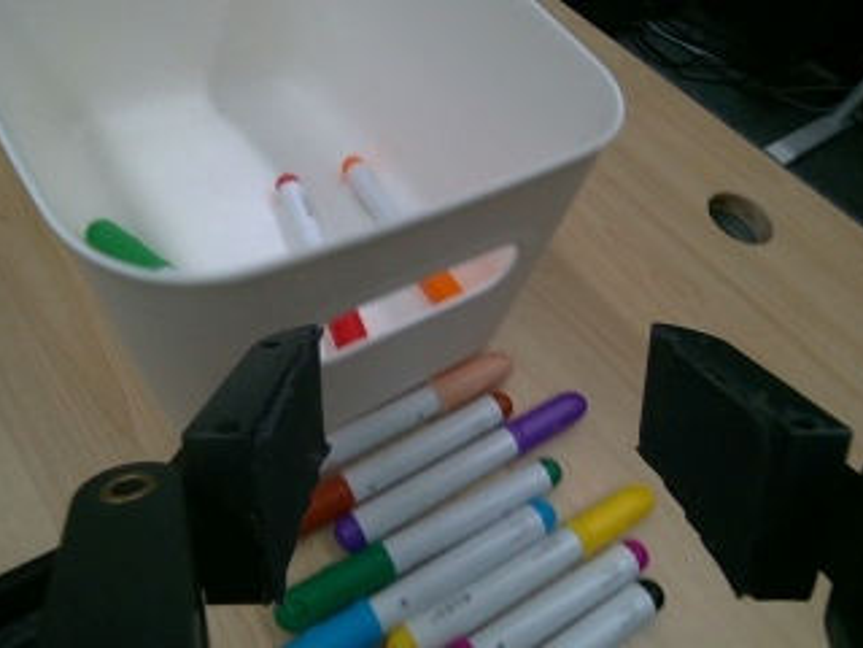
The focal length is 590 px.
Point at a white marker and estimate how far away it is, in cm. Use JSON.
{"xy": [586, 587], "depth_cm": 23.9}
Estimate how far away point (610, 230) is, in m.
0.378
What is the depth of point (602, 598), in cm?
24.0
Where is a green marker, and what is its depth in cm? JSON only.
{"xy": [360, 573], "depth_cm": 22.5}
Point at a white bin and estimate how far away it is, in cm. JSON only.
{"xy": [157, 101], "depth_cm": 34.6}
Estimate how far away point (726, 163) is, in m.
0.443
